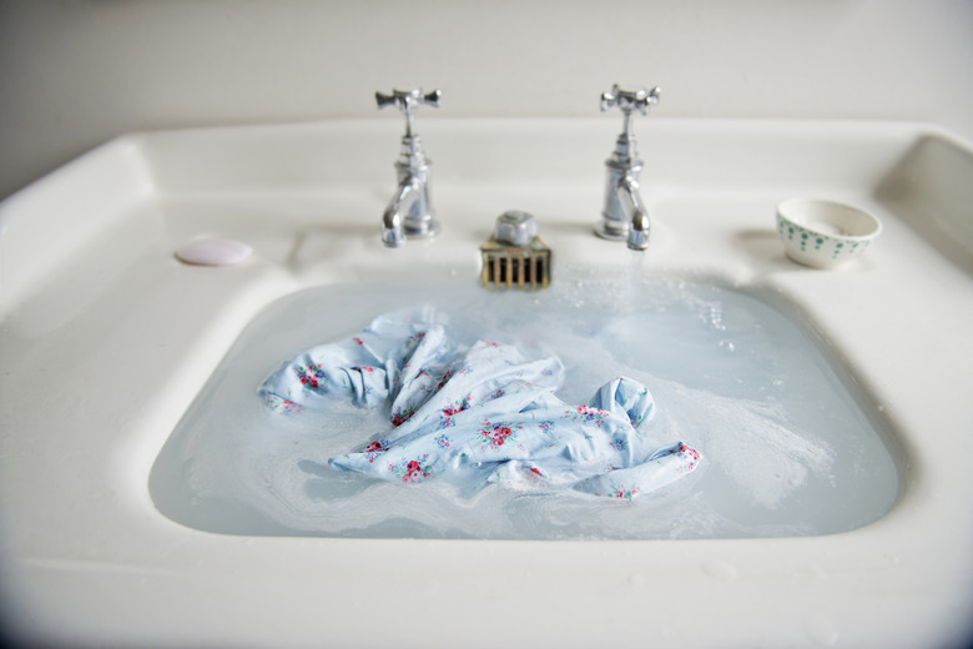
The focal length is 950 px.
What's the z-distance of the submerged laundry at <477, 414> from the camera? Use m. Reply in plain English.
The submerged laundry at <477, 414> sits about 0.640 metres away.

Next: overall length of the small ceramic bowl at <825, 231>. Use m. Reply in plain English.
0.084 metres or so.

What depth would a depth sensor at the camera report for the small ceramic bowl at <825, 231>? Use m. Reply in plain English.
About 0.827 metres from the camera.

